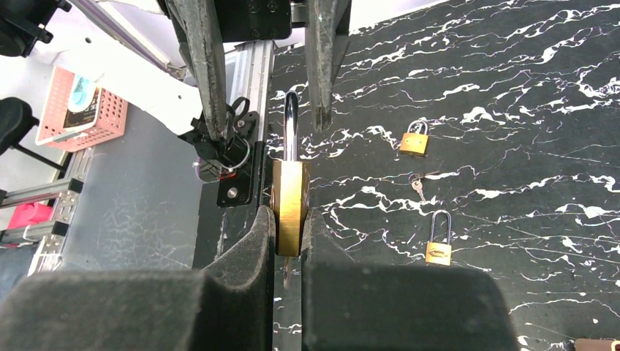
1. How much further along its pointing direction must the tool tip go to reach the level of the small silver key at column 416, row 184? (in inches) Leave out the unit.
8.0
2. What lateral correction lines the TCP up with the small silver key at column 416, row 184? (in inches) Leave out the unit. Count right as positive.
+6.5
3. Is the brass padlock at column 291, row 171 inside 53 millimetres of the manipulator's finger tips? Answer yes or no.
yes
